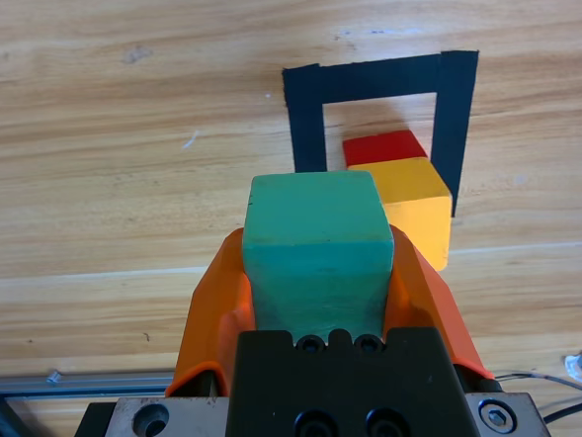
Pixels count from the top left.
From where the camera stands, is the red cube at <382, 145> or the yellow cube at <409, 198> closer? The yellow cube.
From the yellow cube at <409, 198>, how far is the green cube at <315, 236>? 68 millimetres.
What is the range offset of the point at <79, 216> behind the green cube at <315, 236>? 155 millimetres.
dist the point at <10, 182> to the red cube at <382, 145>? 235 millimetres.
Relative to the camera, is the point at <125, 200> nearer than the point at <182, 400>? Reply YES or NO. NO.
